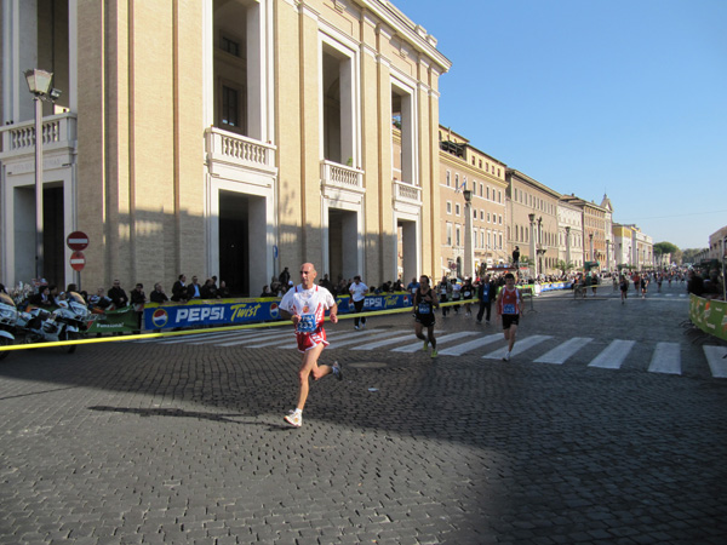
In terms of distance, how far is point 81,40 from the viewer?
17.7m

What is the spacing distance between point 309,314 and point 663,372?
691 centimetres

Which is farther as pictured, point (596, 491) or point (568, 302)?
point (568, 302)

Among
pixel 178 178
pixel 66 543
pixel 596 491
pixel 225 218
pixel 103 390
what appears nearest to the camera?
pixel 66 543

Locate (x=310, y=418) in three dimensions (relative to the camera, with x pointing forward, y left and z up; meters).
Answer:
(6.31, 0.64, -1.77)

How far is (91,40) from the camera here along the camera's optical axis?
1748 centimetres

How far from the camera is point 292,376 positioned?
8992 mm

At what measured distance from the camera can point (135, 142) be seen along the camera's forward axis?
17.3 m

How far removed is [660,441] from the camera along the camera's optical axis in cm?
541

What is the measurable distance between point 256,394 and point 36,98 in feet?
41.6

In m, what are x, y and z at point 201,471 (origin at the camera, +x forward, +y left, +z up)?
(4.56, 1.42, -1.75)

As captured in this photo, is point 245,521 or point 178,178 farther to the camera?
point 178,178

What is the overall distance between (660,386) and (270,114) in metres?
19.4

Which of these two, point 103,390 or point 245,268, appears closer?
point 103,390

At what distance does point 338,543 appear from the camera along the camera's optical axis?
3311mm

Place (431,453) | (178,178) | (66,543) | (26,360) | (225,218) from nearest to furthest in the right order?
1. (66,543)
2. (431,453)
3. (26,360)
4. (178,178)
5. (225,218)

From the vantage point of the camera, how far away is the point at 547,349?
12344 mm

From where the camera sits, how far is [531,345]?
42.4 ft

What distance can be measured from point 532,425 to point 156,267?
15.1 metres

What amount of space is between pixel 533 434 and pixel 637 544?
7.65 feet

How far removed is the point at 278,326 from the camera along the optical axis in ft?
63.2

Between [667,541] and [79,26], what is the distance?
21.1 m

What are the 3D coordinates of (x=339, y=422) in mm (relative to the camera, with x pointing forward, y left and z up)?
(6141, 279, -1768)
